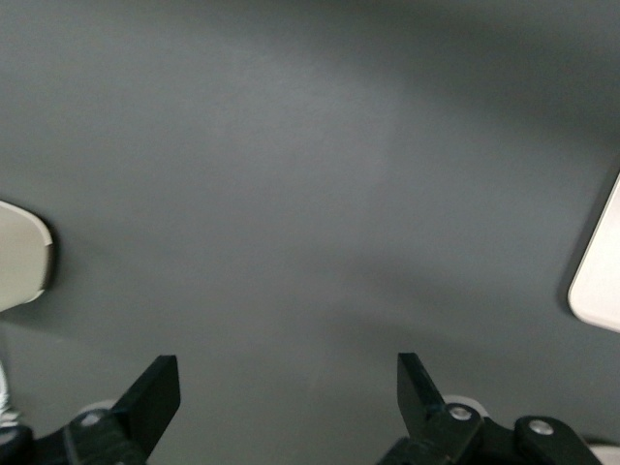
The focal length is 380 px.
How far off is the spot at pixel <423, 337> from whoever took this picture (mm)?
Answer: Roughly 494mm.
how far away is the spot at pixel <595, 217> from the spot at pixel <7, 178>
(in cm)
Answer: Roughly 77.0cm.
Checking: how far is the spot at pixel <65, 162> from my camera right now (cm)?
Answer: Roughly 50.6cm.
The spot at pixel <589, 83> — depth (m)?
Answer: Roughly 0.421m.
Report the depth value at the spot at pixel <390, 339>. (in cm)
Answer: Roughly 49.9cm.
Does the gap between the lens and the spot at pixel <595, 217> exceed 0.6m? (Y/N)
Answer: N.
